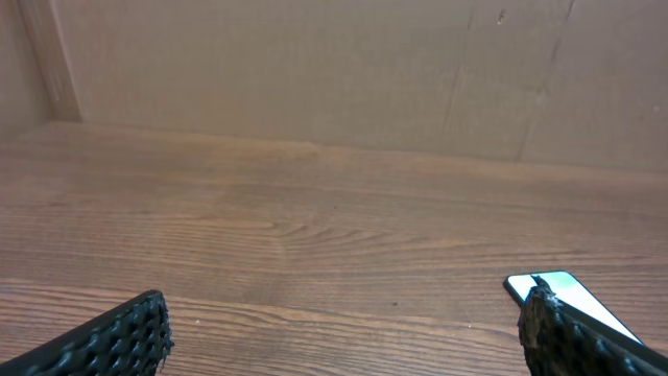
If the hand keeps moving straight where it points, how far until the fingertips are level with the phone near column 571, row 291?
About 0.179 meters
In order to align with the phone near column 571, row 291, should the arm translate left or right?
Right
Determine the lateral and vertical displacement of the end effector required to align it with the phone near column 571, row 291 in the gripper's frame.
Right by 0.231 meters / down by 0.161 meters
